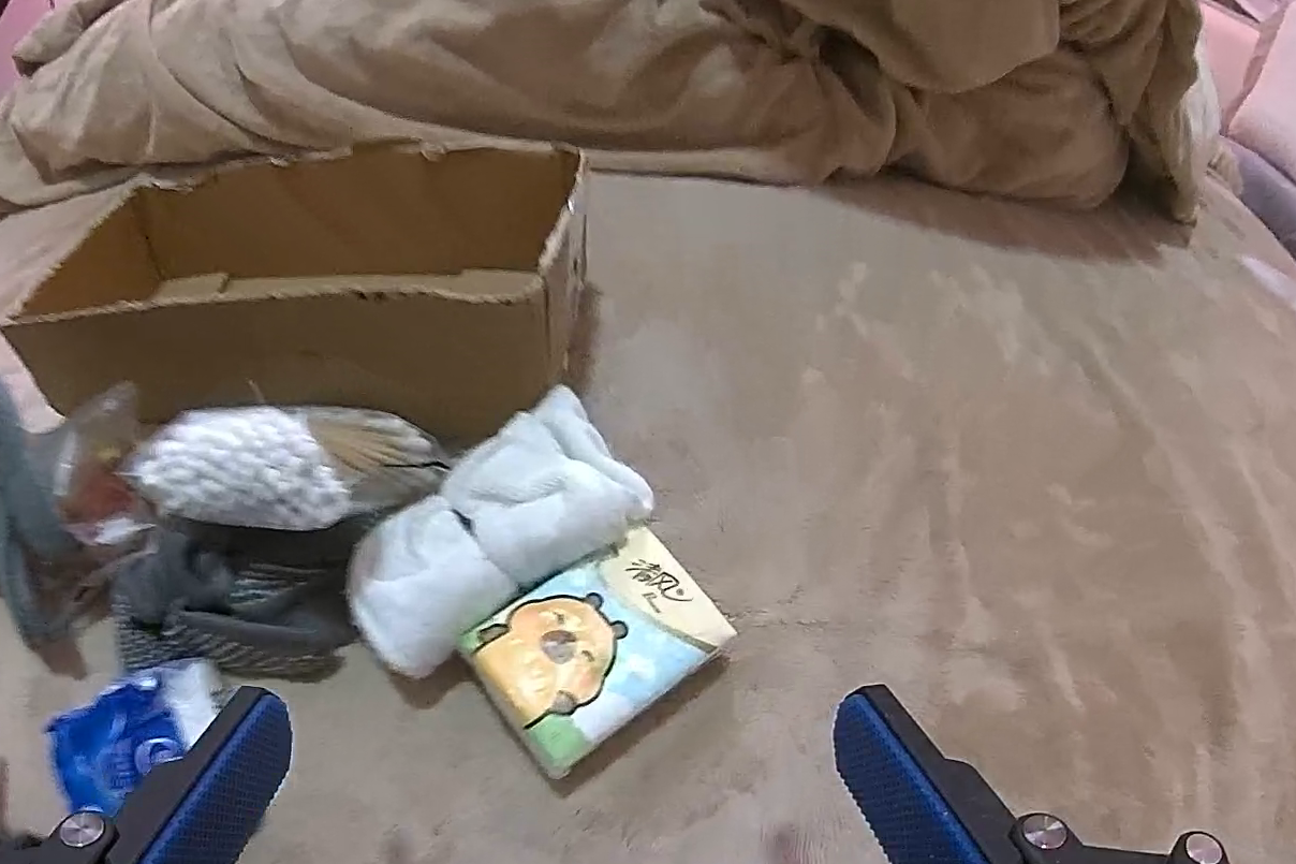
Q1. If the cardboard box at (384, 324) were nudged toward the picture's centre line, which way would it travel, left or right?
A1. right

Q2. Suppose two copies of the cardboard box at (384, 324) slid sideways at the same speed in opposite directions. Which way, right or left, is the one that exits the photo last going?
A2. right

